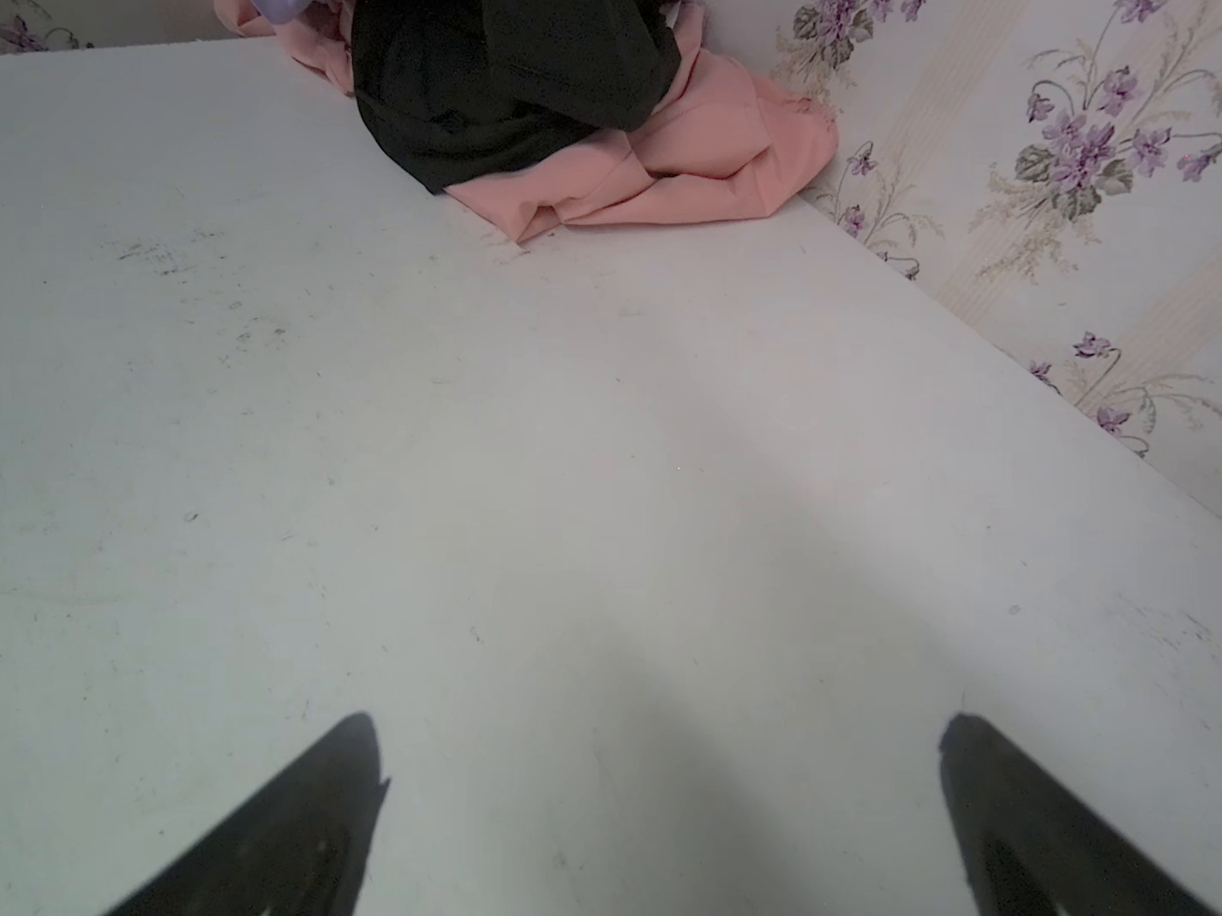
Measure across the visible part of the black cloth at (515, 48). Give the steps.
Actual size ≈ 22.4 cm
Endpoints: (350, 48), (676, 48)
Size in the image = 676 - 350 = 326 px
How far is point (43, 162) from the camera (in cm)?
31.7
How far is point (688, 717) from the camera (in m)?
0.22
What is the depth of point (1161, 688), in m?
0.28
